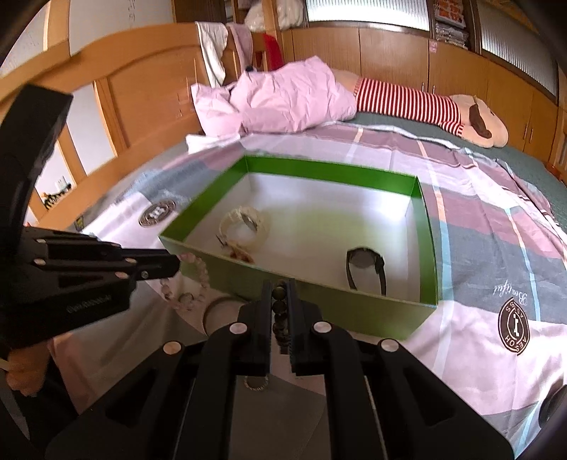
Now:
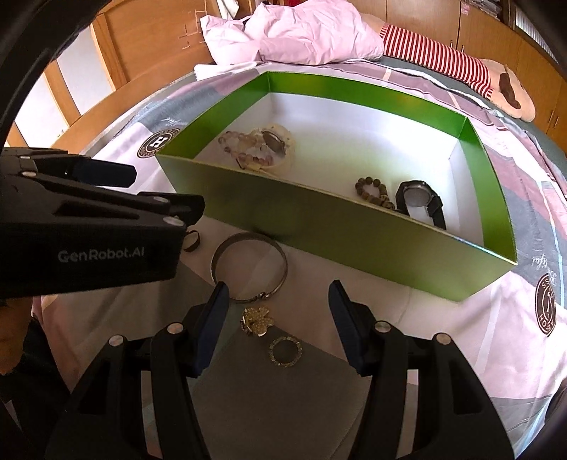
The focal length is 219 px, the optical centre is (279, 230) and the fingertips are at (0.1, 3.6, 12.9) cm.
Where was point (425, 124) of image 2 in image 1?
[380, 190]
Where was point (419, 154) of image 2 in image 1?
[376, 217]
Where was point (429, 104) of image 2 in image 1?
[381, 172]
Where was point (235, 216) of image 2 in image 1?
[218, 283]
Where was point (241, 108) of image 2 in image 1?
[224, 189]
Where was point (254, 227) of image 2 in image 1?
[233, 292]
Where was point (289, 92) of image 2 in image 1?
[264, 173]
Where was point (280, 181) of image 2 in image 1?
[247, 265]
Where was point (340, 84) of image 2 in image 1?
[306, 165]
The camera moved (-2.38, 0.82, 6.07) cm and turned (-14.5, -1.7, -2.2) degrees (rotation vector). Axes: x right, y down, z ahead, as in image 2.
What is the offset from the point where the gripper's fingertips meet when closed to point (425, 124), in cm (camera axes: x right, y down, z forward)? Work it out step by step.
In image 1: (380, 190)
Lens distortion: too large to triangulate
Depth ≈ 20.2 cm
Right of the camera ≈ 18.0 cm
Down from the camera ≈ -13.2 cm
Offset = (right, down, depth) - fingertips = (18.0, -13.2, 20.2) - (0.1, 3.6, 12.9) = (17.9, -16.8, 7.3) cm
Is that point where the fingertips would close? no
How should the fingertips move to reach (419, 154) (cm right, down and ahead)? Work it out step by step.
In image 1: (376, 217)
Lens distortion: too large to triangulate
Depth ≈ 22.5 cm
Right of the camera ≈ 17.8 cm
Down from the camera ≈ -9.7 cm
Offset = (right, down, depth) - fingertips = (17.8, -9.7, 22.5) - (0.1, 3.6, 12.9) = (17.7, -13.3, 9.6) cm
Is that point where the fingertips would close? no
